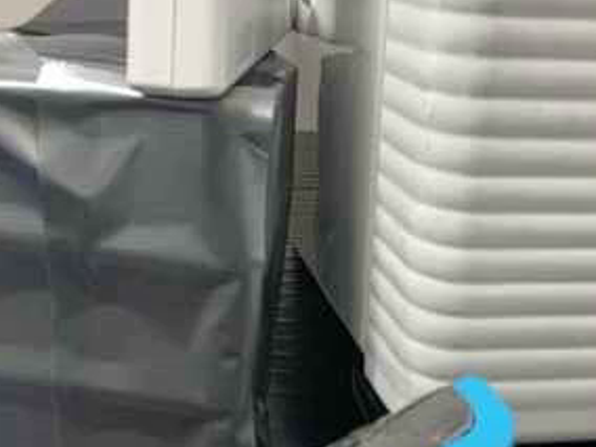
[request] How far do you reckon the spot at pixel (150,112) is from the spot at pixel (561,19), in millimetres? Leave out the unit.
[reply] 85
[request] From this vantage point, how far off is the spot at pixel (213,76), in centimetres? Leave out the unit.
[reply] 18.7
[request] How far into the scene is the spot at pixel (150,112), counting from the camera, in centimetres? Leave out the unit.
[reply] 19.7
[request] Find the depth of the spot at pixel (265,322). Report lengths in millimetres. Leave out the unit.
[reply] 220
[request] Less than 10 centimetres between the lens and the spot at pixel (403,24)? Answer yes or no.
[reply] No.
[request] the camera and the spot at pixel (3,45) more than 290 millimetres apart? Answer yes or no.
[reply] No.
